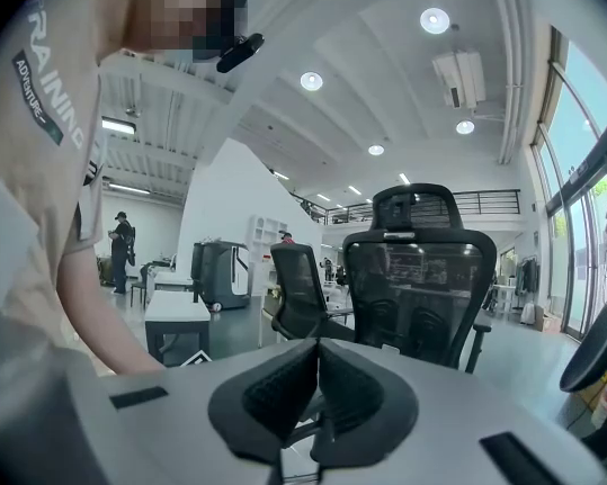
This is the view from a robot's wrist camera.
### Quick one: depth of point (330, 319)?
Approx. 2.8 ft

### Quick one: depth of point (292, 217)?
Approx. 15.7 ft

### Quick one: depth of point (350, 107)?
Approx. 15.0 ft

